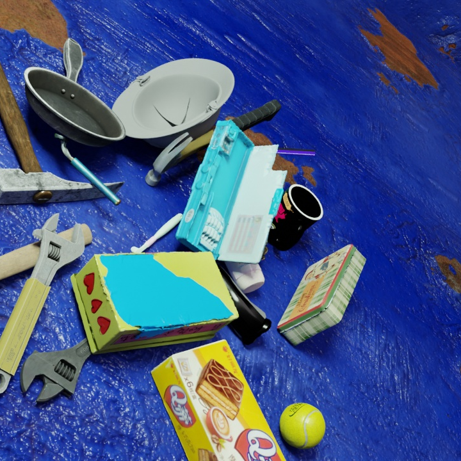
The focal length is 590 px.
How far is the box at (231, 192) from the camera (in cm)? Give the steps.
Endpoints: (234, 123), (191, 250)
Actual span ≈ 22.3 cm
Span in the image = √((234 − 191)² + (250 − 123)²) = 134 px
Distance from the camera = focal length × actual span ÷ span in the image = 590 × 22.3 ÷ 134 = 98.2 cm
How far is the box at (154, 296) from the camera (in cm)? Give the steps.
Endpoints: (79, 309), (228, 290)
Actual span ≈ 21.5 cm
Span in the image = √((228 − 79)² + (309 − 290)²) = 150 px
Distance from the camera = focal length × actual span ÷ span in the image = 590 × 21.5 ÷ 150 = 84.6 cm
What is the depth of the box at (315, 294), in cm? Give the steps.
Endpoints: (350, 244), (296, 344)
Actual span ≈ 20.1 cm
Span in the image = √((350 − 296)² + (344 − 244)²) = 114 px
Distance from the camera = focal length × actual span ÷ span in the image = 590 × 20.1 ÷ 114 = 104.0 cm
